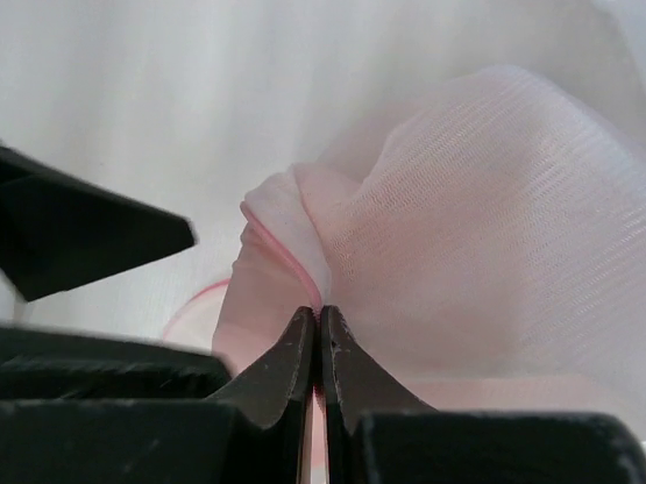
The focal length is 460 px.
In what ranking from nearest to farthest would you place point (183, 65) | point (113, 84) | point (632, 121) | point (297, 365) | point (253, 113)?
point (297, 365)
point (632, 121)
point (253, 113)
point (183, 65)
point (113, 84)

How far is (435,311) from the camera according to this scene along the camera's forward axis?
207 millimetres

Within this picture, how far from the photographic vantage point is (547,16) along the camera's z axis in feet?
0.762

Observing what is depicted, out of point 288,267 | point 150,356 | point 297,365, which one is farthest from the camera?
point 288,267

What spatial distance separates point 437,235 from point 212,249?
0.180m

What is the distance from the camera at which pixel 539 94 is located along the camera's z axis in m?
0.205

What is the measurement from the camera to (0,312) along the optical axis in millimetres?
399

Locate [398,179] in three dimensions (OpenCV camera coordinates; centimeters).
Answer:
(3.4, -2.8, 20.3)

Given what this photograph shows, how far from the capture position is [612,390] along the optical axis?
0.643 feet

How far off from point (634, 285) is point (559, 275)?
0.031 m

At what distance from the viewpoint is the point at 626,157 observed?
194mm

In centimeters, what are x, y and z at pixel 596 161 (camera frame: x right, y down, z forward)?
(12.0, -3.5, 19.7)

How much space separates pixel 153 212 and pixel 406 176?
4.37 inches

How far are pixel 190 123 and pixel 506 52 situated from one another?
8.63 inches

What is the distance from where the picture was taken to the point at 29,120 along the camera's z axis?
429mm

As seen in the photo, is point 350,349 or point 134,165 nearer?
point 350,349

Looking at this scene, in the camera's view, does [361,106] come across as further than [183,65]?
No

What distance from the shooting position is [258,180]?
1.021ft

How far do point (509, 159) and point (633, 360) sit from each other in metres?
0.103

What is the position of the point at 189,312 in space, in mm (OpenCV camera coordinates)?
(-99, 52, 337)

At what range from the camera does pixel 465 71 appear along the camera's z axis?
0.822 ft

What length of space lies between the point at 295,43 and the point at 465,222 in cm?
17.4

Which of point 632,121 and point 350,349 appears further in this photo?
point 632,121
